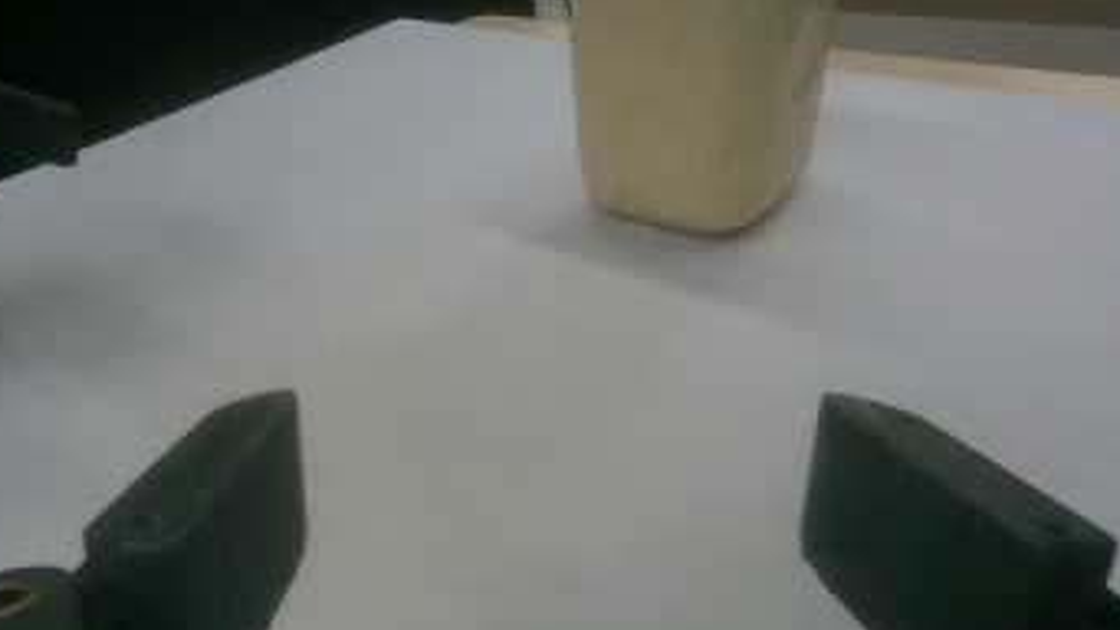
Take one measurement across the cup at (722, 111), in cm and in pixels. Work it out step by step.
Real size ~ 9.6 cm
Edges: (576, 111), (816, 111)
Size in pixels = 816 - 576 = 240 px
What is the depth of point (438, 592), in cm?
19.0
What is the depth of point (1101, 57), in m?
1.320
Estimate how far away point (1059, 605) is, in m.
0.064
